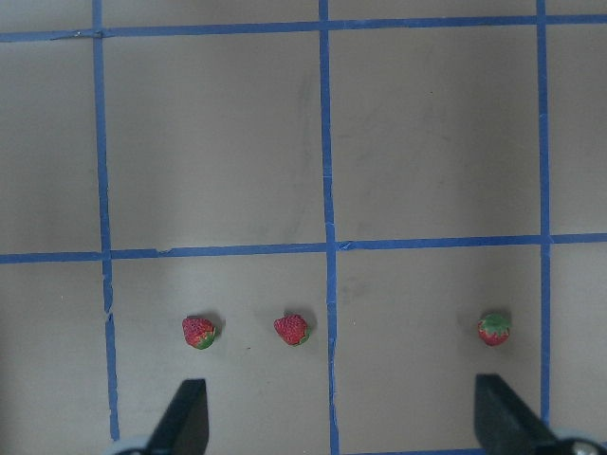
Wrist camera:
### Work out how far left or right the strawberry at (x=291, y=327) is from the claw.
[a] 29 mm to the left
[b] 29 mm to the right
a

### How far should I advance the hand so its fingertips are level with the strawberry at (x=291, y=327)?
[a] 145 mm
[b] 287 mm
b

